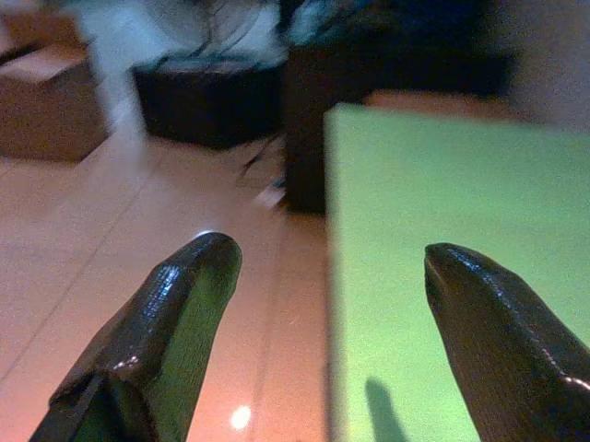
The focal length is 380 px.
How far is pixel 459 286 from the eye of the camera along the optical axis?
85 millimetres

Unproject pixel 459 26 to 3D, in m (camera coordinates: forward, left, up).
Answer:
(0.970, -0.428, 0.515)

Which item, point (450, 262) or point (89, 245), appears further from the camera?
point (89, 245)

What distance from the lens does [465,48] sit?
857 mm

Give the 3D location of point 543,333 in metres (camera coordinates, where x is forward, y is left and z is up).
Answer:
(0.063, -0.042, -0.019)

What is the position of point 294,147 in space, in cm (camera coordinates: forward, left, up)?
(97.7, 0.6, 19.3)

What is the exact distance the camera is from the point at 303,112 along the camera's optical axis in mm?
923

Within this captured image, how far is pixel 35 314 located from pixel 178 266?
3.225ft

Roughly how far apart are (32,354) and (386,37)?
106.5cm

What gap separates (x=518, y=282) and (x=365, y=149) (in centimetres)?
38.8

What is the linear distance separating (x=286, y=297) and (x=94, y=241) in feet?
1.82

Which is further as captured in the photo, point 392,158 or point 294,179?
point 294,179

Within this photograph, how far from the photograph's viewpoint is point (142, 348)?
0.06 meters

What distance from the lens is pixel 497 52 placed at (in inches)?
33.47

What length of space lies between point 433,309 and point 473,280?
25 millimetres

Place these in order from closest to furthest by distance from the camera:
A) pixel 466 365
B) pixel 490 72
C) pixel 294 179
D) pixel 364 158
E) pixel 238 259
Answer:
pixel 466 365 → pixel 238 259 → pixel 364 158 → pixel 490 72 → pixel 294 179

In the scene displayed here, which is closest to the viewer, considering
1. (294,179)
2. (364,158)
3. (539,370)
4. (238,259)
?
(539,370)

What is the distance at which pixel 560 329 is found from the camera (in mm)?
64

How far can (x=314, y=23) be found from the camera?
92.7 cm

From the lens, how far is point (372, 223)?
34.2 cm

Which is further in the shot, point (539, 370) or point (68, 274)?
point (68, 274)

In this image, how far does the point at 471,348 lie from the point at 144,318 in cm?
6.7

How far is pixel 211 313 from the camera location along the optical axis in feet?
0.29
